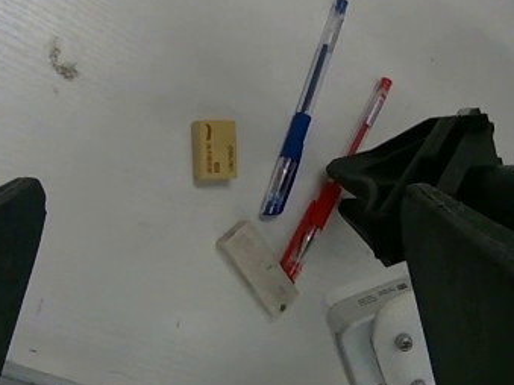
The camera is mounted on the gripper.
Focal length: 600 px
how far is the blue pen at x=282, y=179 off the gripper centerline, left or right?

0.029 m right or so.

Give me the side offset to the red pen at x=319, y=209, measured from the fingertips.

My estimate is 0.051 m right.

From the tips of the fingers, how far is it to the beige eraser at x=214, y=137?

Something like 0.170 m.

